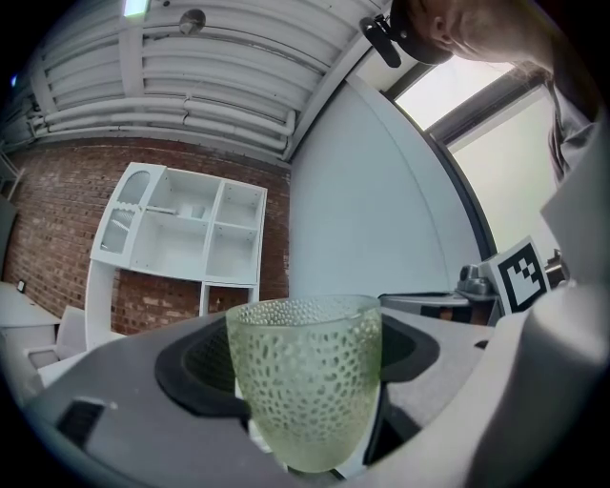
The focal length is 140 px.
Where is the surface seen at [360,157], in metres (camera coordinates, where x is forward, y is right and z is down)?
(0.634, 0.277, -0.429)

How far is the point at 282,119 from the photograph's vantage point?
1.25 meters

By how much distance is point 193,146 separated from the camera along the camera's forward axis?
105.3 cm

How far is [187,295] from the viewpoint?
0.76 metres

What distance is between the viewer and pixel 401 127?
421mm

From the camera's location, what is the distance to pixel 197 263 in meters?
0.81

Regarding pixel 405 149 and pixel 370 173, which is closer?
pixel 405 149

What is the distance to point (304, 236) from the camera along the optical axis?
1.03m

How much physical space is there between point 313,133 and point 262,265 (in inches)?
52.08

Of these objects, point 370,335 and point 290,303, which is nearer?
point 370,335

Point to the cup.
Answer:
(303, 382)

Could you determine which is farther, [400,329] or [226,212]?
[226,212]

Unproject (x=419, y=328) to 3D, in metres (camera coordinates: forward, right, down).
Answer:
(0.063, 0.066, 0.049)

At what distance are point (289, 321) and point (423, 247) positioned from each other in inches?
17.14

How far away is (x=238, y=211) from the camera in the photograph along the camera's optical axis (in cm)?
104.9

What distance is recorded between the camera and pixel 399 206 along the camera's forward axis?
439 mm

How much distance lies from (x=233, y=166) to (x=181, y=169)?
47.9 centimetres

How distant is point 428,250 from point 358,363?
42.4 cm
